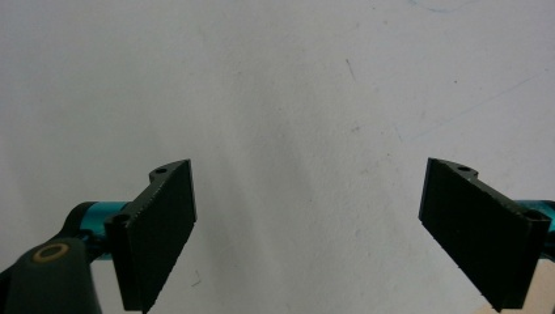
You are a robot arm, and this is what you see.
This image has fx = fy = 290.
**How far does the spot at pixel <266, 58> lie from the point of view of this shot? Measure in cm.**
Estimated at 17.4 cm.

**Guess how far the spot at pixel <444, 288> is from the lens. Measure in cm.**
18.5 cm from the camera.

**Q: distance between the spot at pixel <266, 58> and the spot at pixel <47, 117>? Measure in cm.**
It's about 12.2 cm.

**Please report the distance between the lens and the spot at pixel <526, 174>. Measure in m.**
Its depth is about 0.209 m.

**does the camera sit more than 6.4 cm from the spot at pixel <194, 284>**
yes

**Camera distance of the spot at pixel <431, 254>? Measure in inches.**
I'd say 7.3 in.

